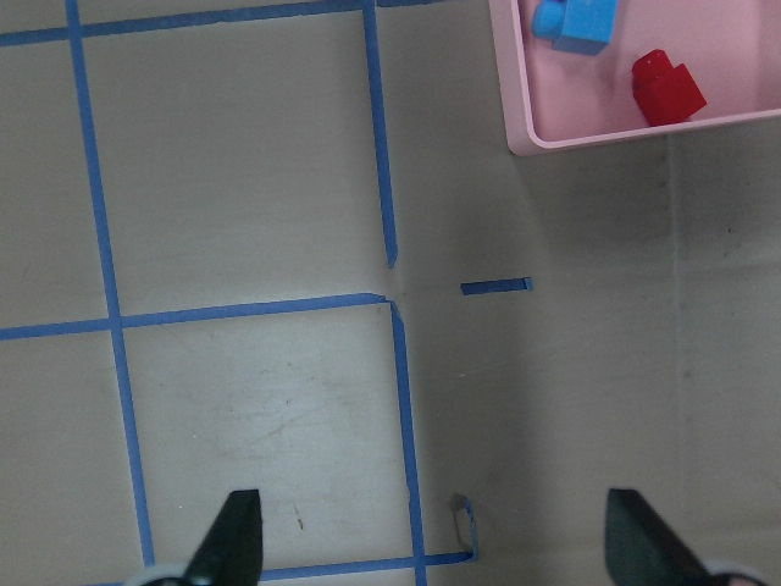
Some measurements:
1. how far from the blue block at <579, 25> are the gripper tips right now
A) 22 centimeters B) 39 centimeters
B) 39 centimeters
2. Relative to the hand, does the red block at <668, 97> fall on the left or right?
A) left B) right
B) right
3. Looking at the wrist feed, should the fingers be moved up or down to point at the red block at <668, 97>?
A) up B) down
A) up
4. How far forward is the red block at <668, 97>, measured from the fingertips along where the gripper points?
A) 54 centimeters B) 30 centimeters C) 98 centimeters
B) 30 centimeters
